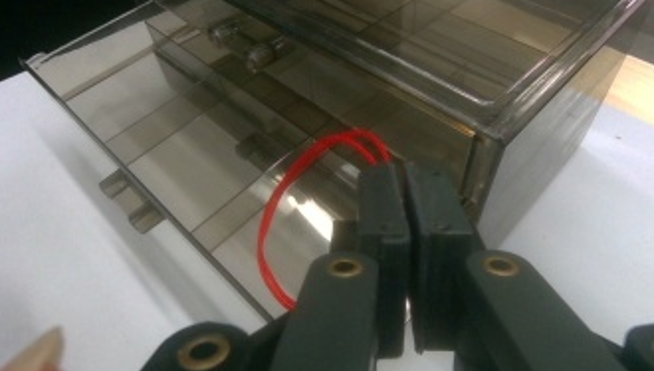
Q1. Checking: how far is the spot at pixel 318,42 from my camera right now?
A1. Maybe 14.8 centimetres.

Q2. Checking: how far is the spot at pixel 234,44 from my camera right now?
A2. Maybe 18.7 centimetres.

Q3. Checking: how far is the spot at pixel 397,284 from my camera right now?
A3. Maybe 7.8 centimetres.

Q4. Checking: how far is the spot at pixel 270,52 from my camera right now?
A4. Maybe 17.6 centimetres.

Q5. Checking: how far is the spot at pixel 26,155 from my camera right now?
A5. Maybe 28.0 centimetres.

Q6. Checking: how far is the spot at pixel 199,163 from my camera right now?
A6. Maybe 26.2 centimetres.

